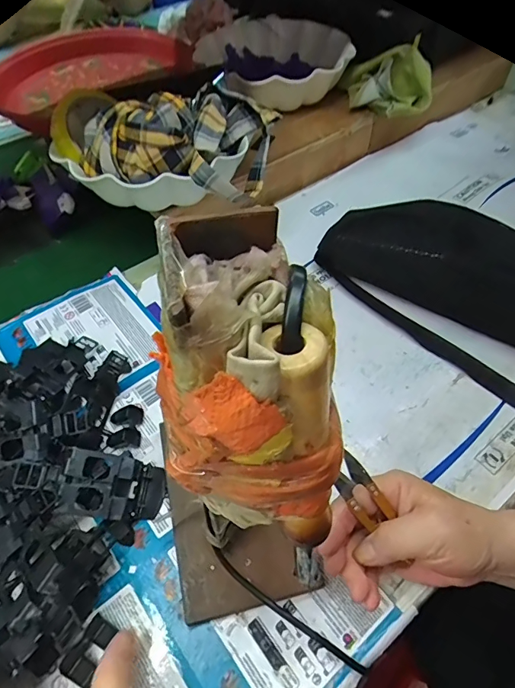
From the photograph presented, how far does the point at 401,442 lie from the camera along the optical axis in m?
0.371

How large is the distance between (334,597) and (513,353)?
294 millimetres

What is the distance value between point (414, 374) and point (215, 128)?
1.052 ft

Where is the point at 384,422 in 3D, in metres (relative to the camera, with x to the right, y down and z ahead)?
(0.115, 0.071, 0.384)

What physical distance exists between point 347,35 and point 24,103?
501 millimetres

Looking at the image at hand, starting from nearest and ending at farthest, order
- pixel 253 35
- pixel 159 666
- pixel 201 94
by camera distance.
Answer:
1. pixel 159 666
2. pixel 201 94
3. pixel 253 35

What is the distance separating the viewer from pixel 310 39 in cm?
67.4

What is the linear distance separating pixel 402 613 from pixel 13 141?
846 millimetres

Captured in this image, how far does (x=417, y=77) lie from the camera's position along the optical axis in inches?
24.82

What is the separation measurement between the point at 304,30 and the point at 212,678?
0.827 metres

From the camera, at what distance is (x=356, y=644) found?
0.945 ft

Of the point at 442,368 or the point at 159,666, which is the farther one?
the point at 442,368

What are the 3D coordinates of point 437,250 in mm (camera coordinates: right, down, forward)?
(177, -92, 415)

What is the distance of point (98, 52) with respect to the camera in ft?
2.456

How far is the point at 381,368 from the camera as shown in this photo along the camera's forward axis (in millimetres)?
419

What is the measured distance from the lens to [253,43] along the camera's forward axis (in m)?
0.693

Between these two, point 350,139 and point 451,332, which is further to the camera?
point 350,139

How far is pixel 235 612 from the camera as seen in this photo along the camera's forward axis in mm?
299

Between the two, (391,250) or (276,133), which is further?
(276,133)

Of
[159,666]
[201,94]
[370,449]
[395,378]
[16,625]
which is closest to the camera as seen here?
[16,625]

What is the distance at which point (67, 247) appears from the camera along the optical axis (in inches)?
22.32

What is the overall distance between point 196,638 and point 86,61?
2.859ft

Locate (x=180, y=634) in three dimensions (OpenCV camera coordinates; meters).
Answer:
(-0.054, 0.201, 0.294)
